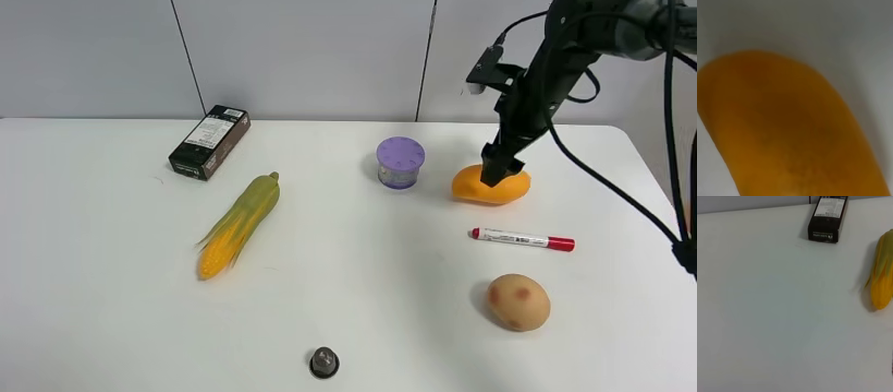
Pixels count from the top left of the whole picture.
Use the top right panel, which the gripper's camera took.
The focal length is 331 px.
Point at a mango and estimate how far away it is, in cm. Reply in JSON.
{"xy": [790, 158], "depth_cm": 12.7}
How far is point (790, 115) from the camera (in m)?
0.129
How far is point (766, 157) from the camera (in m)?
0.127
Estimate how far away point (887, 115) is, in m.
0.182
